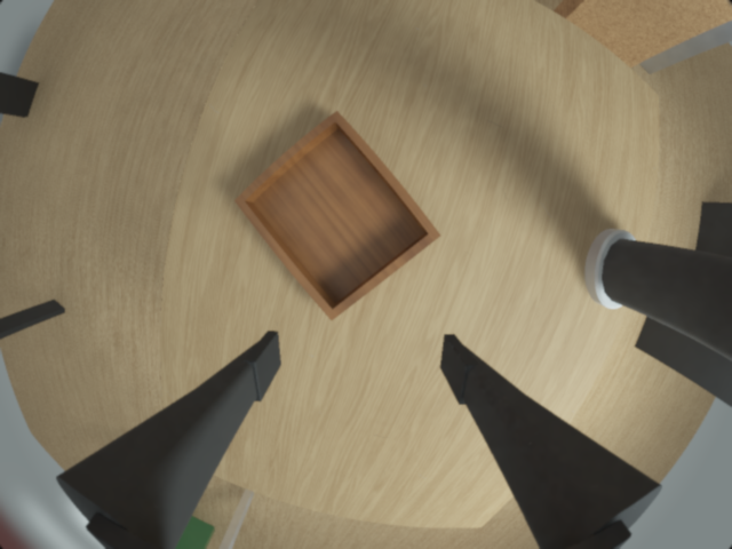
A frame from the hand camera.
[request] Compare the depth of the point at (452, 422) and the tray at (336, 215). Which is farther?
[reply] My answer is the point at (452, 422).
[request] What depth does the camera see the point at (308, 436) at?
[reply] Looks like 289 mm.
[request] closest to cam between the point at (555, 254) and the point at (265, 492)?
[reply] Closer: the point at (555, 254)
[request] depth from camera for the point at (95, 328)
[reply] Maybe 1129 mm.
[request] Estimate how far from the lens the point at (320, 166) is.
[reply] The camera is 232 mm from the point at (320, 166).
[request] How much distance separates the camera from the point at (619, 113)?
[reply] 207 mm from the camera.
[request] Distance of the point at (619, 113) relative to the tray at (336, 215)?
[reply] About 369 mm, straight-line.
